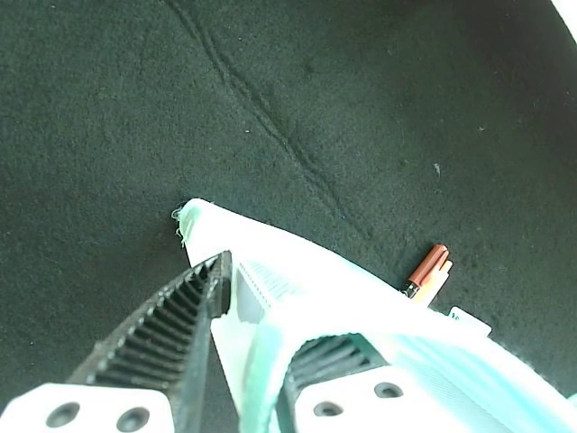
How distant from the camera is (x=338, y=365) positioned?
0.296 ft

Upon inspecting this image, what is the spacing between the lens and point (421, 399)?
3.08 inches

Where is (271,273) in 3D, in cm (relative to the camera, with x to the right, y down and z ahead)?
(-0.5, 1.8, 12.4)

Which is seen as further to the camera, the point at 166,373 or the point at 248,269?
the point at 248,269

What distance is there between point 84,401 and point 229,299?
0.068 meters

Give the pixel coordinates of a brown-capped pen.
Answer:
(428, 271)

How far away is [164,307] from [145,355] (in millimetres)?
17

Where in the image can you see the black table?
[136, 108]

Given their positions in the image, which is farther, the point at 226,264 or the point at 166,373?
the point at 226,264

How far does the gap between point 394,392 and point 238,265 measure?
0.071 m

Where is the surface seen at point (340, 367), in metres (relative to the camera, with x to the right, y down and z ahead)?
(0.011, 0.034, 0.090)

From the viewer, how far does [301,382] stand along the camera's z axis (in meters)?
0.085

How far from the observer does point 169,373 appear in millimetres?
87

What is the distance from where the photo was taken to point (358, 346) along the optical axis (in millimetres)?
96

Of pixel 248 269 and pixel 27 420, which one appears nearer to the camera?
pixel 27 420

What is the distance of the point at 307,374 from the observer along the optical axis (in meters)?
0.088

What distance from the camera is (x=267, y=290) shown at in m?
0.114

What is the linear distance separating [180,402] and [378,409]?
3.7 centimetres

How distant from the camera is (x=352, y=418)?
0.073 meters
